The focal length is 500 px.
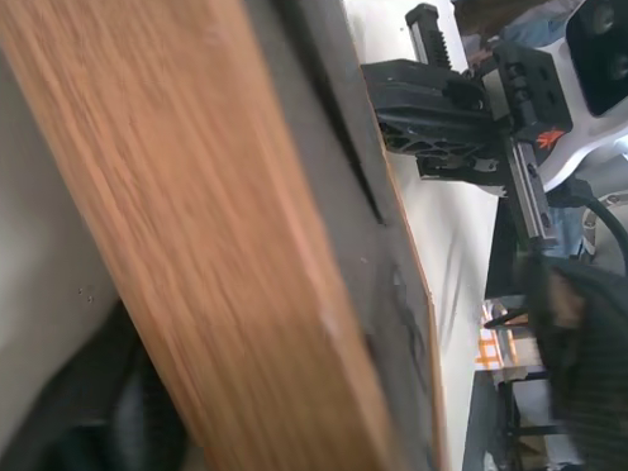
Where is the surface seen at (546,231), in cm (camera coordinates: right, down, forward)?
(8.6, -0.2, 18.3)

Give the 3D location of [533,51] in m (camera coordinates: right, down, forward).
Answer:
(0.086, -0.072, 0.190)

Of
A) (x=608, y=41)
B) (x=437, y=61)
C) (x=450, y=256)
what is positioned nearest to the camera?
(x=608, y=41)

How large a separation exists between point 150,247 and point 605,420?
0.225ft

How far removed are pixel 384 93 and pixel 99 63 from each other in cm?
12.4

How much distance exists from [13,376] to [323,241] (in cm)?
5.0

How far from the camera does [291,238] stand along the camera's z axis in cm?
5.4

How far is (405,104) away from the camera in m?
0.170

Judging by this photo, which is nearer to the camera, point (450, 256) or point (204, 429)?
point (204, 429)

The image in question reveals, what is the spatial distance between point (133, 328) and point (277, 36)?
4.5cm

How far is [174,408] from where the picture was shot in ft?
0.237

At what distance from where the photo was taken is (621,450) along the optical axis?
0.226 ft

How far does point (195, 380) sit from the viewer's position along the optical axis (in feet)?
0.204

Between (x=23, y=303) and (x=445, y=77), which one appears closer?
(x=23, y=303)

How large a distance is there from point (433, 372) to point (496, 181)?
0.116 metres

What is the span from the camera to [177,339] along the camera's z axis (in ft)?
0.200

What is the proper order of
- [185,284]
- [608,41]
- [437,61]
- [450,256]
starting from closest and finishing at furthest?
[185,284], [608,41], [437,61], [450,256]

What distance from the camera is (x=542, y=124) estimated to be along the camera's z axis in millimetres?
180

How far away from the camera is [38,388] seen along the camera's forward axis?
0.073 meters

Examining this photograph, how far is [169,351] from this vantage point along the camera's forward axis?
6.2cm

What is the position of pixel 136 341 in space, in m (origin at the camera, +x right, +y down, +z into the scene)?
(-0.024, 0.014, 0.069)

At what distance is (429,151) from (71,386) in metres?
0.163
